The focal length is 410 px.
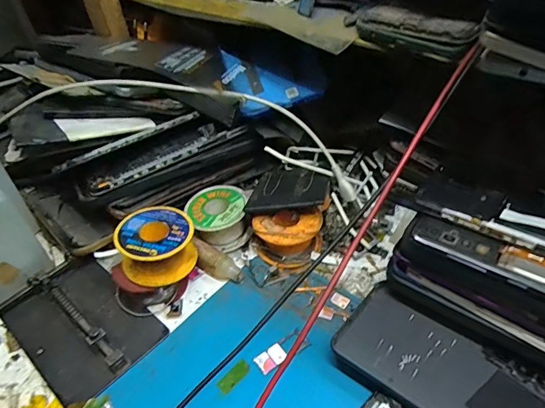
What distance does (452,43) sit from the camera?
254 mm

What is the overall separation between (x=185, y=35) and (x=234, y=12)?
0.09 metres

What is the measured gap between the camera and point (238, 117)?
0.36 metres

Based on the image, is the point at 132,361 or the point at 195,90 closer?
the point at 132,361

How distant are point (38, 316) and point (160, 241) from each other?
119 mm

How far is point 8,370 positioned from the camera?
0.886ft

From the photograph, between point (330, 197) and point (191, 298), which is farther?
point (330, 197)

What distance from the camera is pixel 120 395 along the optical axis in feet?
0.82

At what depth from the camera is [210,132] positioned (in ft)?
1.19

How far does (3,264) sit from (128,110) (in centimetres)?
16.8

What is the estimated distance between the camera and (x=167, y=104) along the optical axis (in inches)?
14.82

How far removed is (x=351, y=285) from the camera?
0.31 m

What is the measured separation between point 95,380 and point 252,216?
0.16m

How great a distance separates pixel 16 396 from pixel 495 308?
0.30m

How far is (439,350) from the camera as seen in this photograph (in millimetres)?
258

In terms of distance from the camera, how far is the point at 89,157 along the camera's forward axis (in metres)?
0.32

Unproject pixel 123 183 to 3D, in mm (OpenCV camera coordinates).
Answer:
(-120, -16, 329)

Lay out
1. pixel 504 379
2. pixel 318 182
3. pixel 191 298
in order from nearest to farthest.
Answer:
pixel 504 379, pixel 191 298, pixel 318 182

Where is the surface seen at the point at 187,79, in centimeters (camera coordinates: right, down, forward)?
(-6.9, -9.8, 33.7)

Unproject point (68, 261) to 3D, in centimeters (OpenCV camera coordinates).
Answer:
(-16.7, 4.8, 32.8)

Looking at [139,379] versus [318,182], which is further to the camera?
[318,182]

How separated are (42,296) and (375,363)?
253 millimetres

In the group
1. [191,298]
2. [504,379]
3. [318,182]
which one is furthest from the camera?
[318,182]
